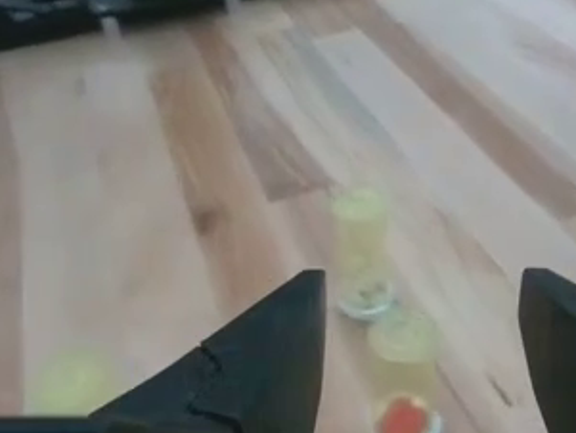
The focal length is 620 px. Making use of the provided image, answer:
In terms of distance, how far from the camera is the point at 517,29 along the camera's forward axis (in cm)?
47.6

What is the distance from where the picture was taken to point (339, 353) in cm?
27.1

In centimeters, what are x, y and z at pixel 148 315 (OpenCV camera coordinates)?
(-6.4, 4.5, 30.2)

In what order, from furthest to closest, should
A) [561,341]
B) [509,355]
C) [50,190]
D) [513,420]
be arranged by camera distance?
[50,190] → [509,355] → [513,420] → [561,341]

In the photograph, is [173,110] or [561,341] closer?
[561,341]

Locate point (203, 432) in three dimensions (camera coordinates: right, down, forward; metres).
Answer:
(-0.007, 0.018, 0.055)

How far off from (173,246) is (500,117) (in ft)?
0.71

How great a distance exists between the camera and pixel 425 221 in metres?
0.32

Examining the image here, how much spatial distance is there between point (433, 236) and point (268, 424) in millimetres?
257

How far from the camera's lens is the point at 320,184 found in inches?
14.10

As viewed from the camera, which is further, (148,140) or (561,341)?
(148,140)

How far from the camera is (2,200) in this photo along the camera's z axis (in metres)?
0.38

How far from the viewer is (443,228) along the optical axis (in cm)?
31.9

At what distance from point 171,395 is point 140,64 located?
0.46 meters

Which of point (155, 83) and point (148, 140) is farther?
point (155, 83)

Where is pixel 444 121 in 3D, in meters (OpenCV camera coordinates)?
(0.102, -0.061, 0.390)

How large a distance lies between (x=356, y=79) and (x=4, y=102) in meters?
0.26

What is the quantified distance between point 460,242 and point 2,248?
241 mm

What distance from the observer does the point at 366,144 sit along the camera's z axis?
0.38 m

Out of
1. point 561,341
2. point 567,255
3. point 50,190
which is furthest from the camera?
point 50,190

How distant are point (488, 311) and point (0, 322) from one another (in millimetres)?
226

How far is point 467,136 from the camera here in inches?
14.75

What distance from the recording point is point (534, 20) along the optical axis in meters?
0.48
